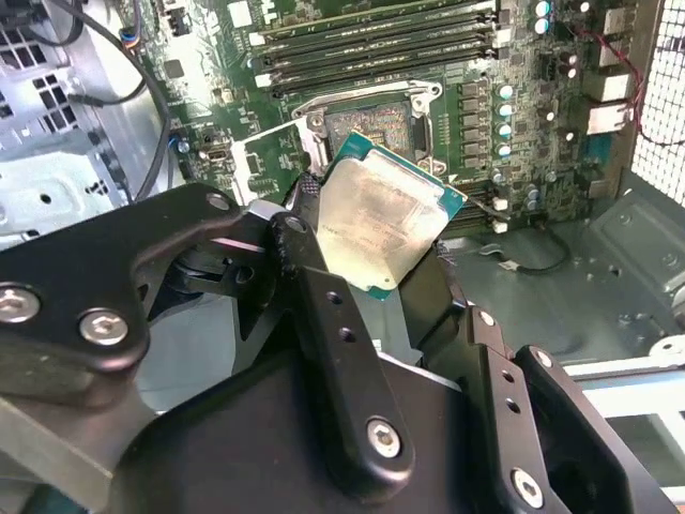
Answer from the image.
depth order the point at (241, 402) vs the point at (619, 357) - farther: the point at (619, 357)
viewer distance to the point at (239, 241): 0.104 metres
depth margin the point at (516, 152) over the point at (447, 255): 0.160 metres
